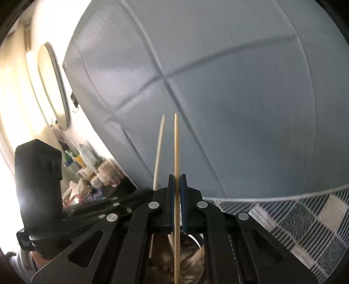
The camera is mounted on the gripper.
Relative to the camera, pixel x=259, y=215 is deeper than pixel x=152, y=41 by 69 mm.
In the comparison between pixel x=278, y=91 and pixel x=241, y=202, the closer to the camera is pixel x=278, y=91.
Comparing how far pixel x=239, y=189 and pixel x=266, y=146 are from the camera, the farther is pixel x=239, y=189.
Along the camera's viewing axis, pixel x=65, y=171 is 757 mm out.
The estimated distance from pixel x=152, y=41 to pixel x=239, y=189 is 329 mm.
